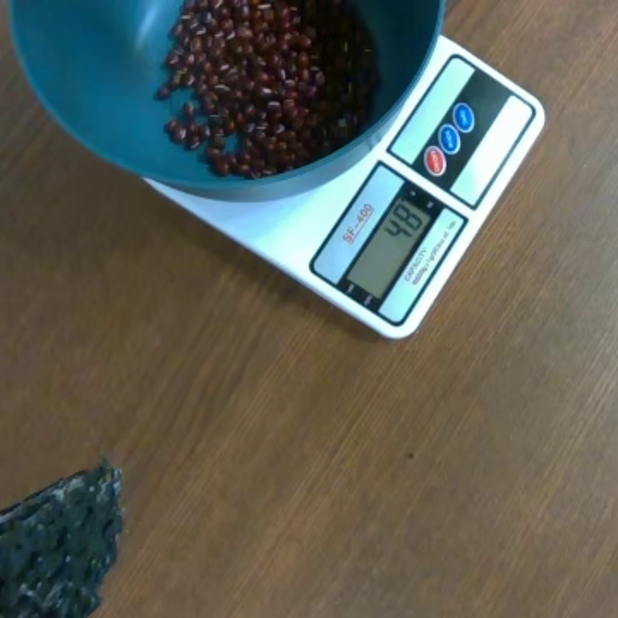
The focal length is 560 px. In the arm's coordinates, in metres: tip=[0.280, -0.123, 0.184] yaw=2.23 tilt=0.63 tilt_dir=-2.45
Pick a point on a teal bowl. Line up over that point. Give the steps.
Teal bowl: at (95, 43)
Where the gripper would land: (393, 442)
Error right in the image ≈ -0.137 m
Error up in the image ≈ 0.179 m
Image right, in the arm's axes = (cos(yaw), sin(yaw)) = (cos(2.23), sin(2.23)) = (-0.612, 0.790)
Image up, in the arm's axes = (-sin(yaw), cos(yaw)) = (-0.790, -0.612)
Move = error right × image right + error up × image up = -0.137 × (-0.612, 0.790) + 0.179 × (-0.790, -0.612) = (-0.058, -0.218) m
New position = tip + move = (0.280, -0.123) + (-0.058, -0.218) = (0.222, -0.341) m
Distance to move = √((-0.058)² + (-0.218)²) = 0.226 m
Lined up already (within 0.02 m)? 0.226 ≥ 0.02, so no
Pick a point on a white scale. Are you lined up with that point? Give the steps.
White scale: at (369, 237)
Where the gripper would land: (393, 442)
Error right in the image ≈ -0.013 m
Error up in the image ≈ 0.102 m
Image right, in the arm's axes = (cos(yaw), sin(yaw)) = (cos(2.23), sin(2.23)) = (-0.612, 0.790)
Image up, in the arm's axes = (-sin(yaw), cos(yaw)) = (-0.790, -0.612)
Move = error right × image right + error up × image up = -0.013 × (-0.612, 0.790) + 0.102 × (-0.790, -0.612) = (-0.073, -0.073) m
New position = tip + move = (0.280, -0.123) + (-0.073, -0.073) = (0.207, -0.196) m
Distance to move = √((-0.073)² + (-0.073)²) = 0.103 m
Lined up (within 0.02 m)? 0.103 ≥ 0.02, so no
